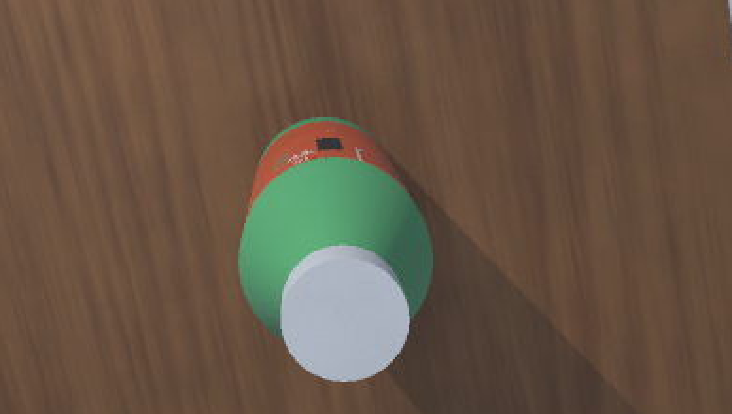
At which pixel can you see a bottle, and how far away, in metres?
(333,225), 0.262 metres

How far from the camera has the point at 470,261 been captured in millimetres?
423

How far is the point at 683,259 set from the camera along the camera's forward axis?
0.428 meters

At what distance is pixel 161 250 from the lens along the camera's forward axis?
413 mm

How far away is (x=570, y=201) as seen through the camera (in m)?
0.420

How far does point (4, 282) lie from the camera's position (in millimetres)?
411

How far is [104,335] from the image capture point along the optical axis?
41.8 centimetres
